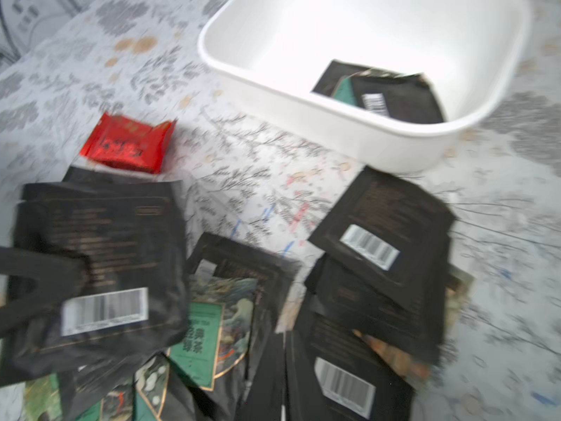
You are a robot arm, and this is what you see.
point [308, 45] depth from viewpoint: 289 millimeters
closer to viewer point [108, 391] vs point [48, 80]: Point [108, 391]
point [192, 368] → point [308, 45] length: 330 millimeters
point [393, 31] camera depth: 244 millimeters
